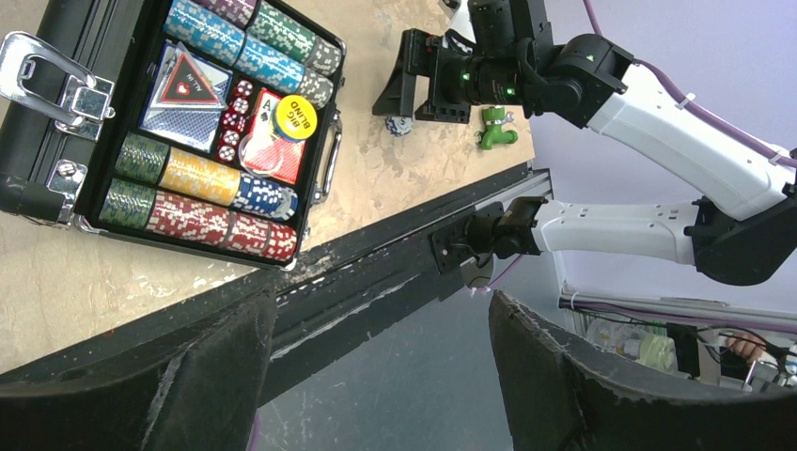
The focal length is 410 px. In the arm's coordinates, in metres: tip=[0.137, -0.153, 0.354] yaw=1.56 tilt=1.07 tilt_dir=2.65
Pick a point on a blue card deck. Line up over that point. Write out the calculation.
Blue card deck: pixel (184, 89)
Spot straight below the gripper: (172, 264)
Error right in the picture ≈ -0.005 m, after correcting for the viewing angle (in raw pixels, the point is right of the landing spot)
Error up in the picture ≈ 0.168 m
Picture right, in the arm's axes = (cos(yaw), sin(yaw)) = (cos(1.56), sin(1.56)) = (0.011, 1.000)
Picture up, in the arm's axes = (-sin(yaw), cos(yaw)) = (-1.000, 0.011)
Move = error right × picture right + error up × picture up = -0.005 × (0.011, 1.000) + 0.168 × (-1.000, 0.011) = (-0.168, -0.003) m
Target = tip + move = (0.137, -0.153) + (-0.168, -0.003) = (-0.031, -0.156) m
Distance to move = √((-0.168)² + (-0.003)²) = 0.168 m
Lined up before moving (within 0.02 m)? 0.168 ≥ 0.02, so no
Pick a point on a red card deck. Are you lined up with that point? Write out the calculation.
Red card deck: pixel (283, 154)
Spot straight below the gripper: (172, 264)
Error right in the picture ≈ 0.102 m
Error up in the picture ≈ 0.124 m
Picture right, in the arm's axes = (cos(yaw), sin(yaw)) = (cos(1.56), sin(1.56)) = (0.011, 1.000)
Picture up, in the arm's axes = (-sin(yaw), cos(yaw)) = (-1.000, 0.011)
Move = error right × picture right + error up × picture up = 0.102 × (0.011, 1.000) + 0.124 × (-1.000, 0.011) = (-0.123, 0.103) m
Target = tip + move = (0.137, -0.153) + (-0.123, 0.103) = (0.014, -0.050) m
Distance to move = √((-0.123)² + 0.103²) = 0.160 m
Lined up (within 0.02 m)? 0.160 ≥ 0.02, so no
